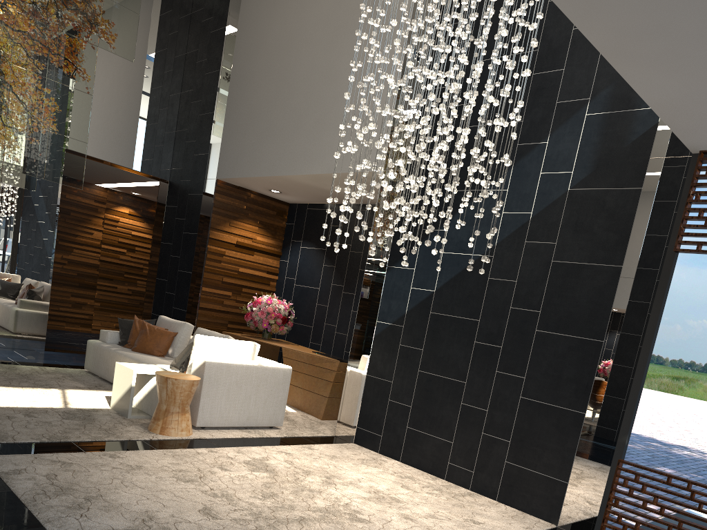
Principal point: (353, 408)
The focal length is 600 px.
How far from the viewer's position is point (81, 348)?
953 cm

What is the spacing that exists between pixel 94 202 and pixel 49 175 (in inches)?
171

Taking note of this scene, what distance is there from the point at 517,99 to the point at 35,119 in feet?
18.2

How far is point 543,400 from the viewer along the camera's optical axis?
478 cm

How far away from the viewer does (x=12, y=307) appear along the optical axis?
8107 mm

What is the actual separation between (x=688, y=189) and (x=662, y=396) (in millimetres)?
1406

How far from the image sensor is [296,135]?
23.1 ft

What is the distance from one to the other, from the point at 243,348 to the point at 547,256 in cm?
297

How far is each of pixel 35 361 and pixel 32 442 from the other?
3740mm

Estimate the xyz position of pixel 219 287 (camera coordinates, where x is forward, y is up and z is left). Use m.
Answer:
(8.68, 1.76, 1.96)

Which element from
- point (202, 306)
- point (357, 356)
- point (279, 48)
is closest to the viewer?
point (357, 356)

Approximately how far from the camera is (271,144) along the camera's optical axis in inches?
290

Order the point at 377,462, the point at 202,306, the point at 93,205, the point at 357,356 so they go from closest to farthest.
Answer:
the point at 377,462 → the point at 357,356 → the point at 202,306 → the point at 93,205

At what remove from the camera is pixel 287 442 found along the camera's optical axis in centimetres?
579

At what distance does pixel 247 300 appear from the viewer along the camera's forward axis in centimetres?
904

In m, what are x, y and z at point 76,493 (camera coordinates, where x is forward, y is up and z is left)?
(3.52, -0.50, 1.63)

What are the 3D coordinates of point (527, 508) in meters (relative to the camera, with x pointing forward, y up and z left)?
(4.87, -0.83, -1.42)

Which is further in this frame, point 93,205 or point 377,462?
point 93,205

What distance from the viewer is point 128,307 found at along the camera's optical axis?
12.2m

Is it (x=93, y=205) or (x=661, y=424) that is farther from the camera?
(x=93, y=205)

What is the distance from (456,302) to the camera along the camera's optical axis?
5.40m

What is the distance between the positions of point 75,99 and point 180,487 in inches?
229

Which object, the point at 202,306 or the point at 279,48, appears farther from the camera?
the point at 202,306
